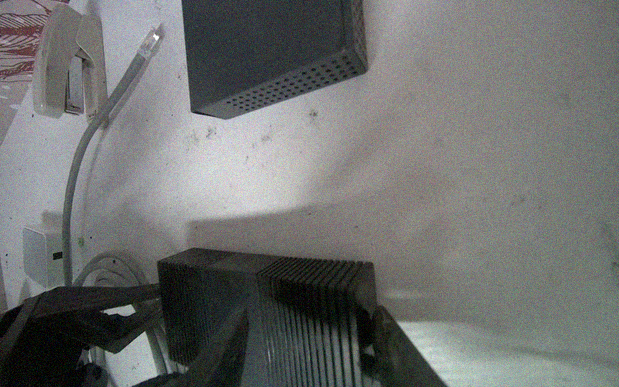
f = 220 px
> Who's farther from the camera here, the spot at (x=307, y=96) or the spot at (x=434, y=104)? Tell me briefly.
The spot at (x=307, y=96), I'd say.
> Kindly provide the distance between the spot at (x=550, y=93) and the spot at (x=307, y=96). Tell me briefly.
Just about 0.101 meters.
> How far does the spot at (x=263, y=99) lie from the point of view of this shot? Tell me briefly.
Around 0.127 meters.
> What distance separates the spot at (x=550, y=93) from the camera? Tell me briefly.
0.080 meters or so.
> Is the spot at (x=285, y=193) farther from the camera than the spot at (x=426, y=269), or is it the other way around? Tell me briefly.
Looks like the spot at (x=285, y=193).
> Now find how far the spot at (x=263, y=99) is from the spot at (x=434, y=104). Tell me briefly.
Roughly 0.088 meters in a straight line.
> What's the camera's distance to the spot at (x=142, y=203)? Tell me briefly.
Looks like 0.210 meters.
